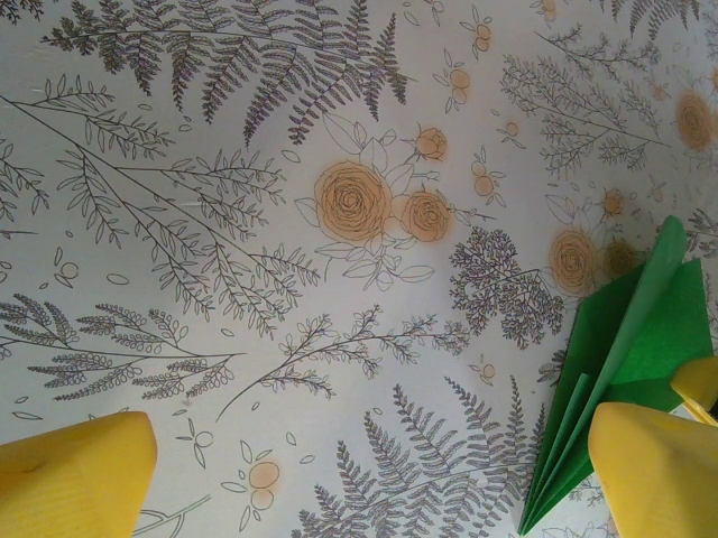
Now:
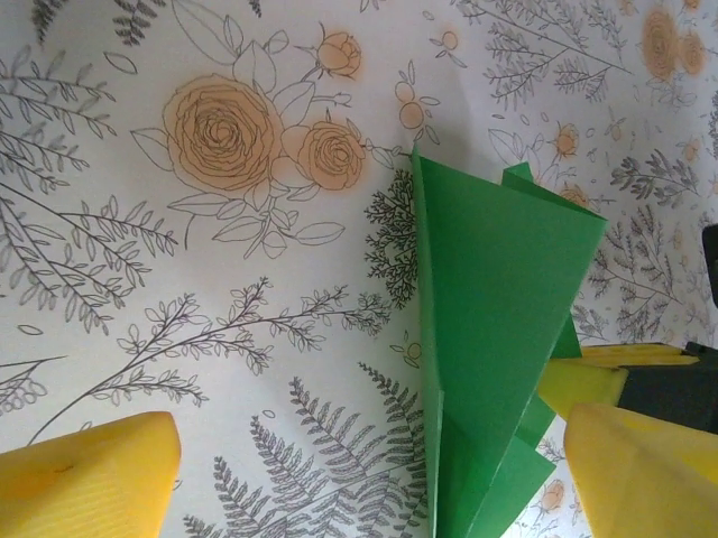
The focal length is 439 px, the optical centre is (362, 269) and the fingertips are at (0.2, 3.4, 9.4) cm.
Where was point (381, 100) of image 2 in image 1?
[461, 175]
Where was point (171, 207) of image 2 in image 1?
[316, 252]
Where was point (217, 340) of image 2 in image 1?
[343, 349]
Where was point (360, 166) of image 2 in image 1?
[446, 224]
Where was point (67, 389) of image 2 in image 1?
[246, 377]
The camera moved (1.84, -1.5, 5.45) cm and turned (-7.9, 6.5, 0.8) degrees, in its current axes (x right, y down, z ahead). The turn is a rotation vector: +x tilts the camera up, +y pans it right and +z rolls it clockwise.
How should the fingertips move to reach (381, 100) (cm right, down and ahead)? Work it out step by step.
Match in image 1: (461, 175)
Lens distortion: small
Without the rotation = (461, 175) rotated by (7.9, -6.5, -0.8) degrees = (411, 111)
Parallax in x = 411 − 381 = 30 px
Pixels from centre = 411 − 362 = 49 px
Depth = (focal length × move right − pixels from centre × move ahead) ÷ parallax = (439 × 1.84 − 49 × 5.45) ÷ 30 = (807.76 − 267.05) ÷ 30 = 540.71 ÷ 30 = 18.0 cm
Right of the camera = (x − centre x) × depth ÷ focal length = (381 − 362) × 18.0 ÷ 439 = 0.8 cm
Down from the camera = (y − centre y) × depth ÷ focal length = (100 − 269) × 18.0 ÷ 439 = -6.9 cm
From the fingertips = (right, down, depth) − fingertips = (0.8, -6.9, 18.0) − (0.2, 3.4, 9.4) = (0.6, -10.3, 8.6) cm
If I closed now, would that point be between the fingertips? no
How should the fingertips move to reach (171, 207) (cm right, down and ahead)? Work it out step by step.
Match in image 1: (316, 252)
Lens distortion: small
Without the rotation = (316, 252) rotated by (7.9, -6.5, -0.8) degrees = (263, 191)
Parallax in x = 263 − 171 = 92 px
Pixels from centre = 263 − 362 = -99 px
Depth = (focal length × move right − pixels from centre × move ahead) ÷ parallax = (439 × 1.84 − (-99) × 5.45) ÷ 92 = (807.76 − (-539.55)) ÷ 92 = 1347.31 ÷ 92 = 14.6 cm
Right of the camera = (x − centre x) × depth ÷ focal length = (171 − 362) × 14.6 ÷ 439 = -6.4 cm
Down from the camera = (y − centre y) × depth ÷ focal length = (207 − 269) × 14.6 ÷ 439 = -2.1 cm
From the fingertips = (right, down, depth) − fingertips = (-6.4, -2.1, 14.6) − (0.2, 3.4, 9.4) = (-6.6, -5.5, 5.2) cm
If I closed now, would that point be between the fingertips? no
